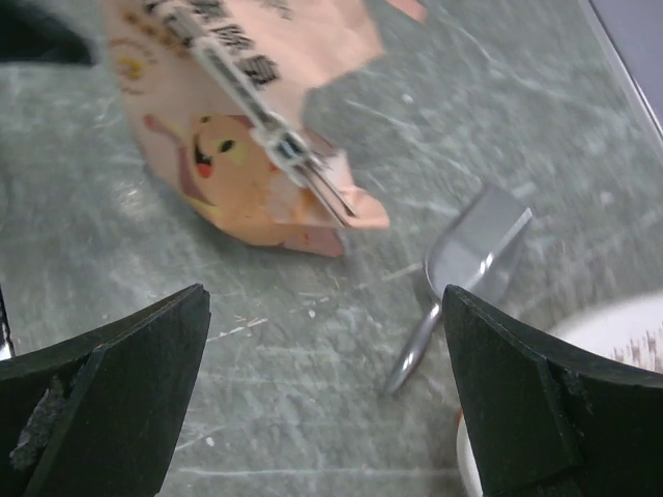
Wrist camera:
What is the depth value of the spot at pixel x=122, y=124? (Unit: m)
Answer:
About 0.405 m
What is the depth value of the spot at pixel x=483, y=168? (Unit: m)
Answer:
About 0.448 m
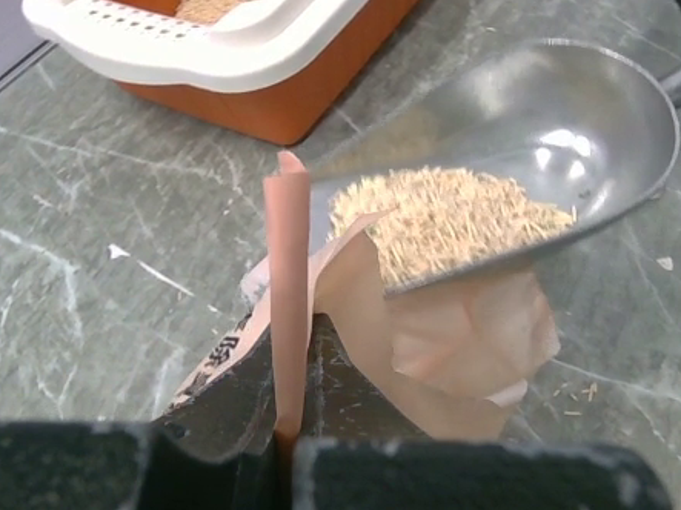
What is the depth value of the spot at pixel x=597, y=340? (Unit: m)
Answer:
About 0.351 m
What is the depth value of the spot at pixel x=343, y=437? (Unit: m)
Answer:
About 0.075 m
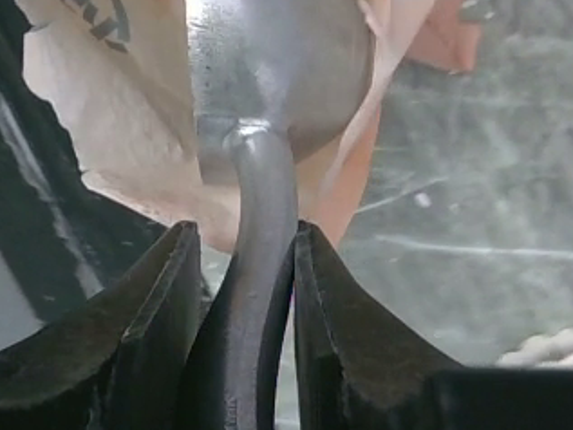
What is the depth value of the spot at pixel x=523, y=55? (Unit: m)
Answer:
About 0.321 m
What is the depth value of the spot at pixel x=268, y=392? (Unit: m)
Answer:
About 0.115 m
